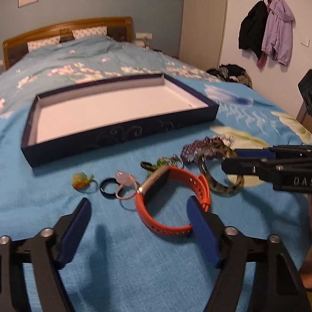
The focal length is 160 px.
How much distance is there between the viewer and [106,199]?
0.143 m

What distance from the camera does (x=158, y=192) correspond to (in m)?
0.158

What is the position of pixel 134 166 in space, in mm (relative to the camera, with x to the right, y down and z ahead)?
(-24, 11, 179)

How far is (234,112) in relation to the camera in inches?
12.48

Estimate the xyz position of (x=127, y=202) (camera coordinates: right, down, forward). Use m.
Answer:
(-0.026, 0.043, 0.144)

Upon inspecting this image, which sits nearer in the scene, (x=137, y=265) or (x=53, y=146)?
(x=137, y=265)

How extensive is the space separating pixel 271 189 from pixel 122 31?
2369 mm

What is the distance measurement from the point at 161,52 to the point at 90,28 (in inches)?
46.15

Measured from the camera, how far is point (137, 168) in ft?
0.581

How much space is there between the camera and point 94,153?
0.186 m

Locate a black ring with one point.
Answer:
[108, 188]

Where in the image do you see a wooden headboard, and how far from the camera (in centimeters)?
(68, 30), 138.0 centimeters

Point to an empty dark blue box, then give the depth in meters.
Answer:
(121, 141), 0.204 meters

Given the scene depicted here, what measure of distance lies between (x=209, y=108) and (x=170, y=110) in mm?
70

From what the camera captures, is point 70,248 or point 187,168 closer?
point 70,248

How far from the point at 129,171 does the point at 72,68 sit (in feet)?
2.595

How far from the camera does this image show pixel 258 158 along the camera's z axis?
5.15 inches

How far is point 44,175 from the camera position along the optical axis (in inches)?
5.96

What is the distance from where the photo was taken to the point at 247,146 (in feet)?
0.756

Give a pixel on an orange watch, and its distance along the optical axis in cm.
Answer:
(170, 198), 15.4 cm

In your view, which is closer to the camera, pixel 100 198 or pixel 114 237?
pixel 114 237

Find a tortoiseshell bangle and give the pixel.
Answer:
(219,176)
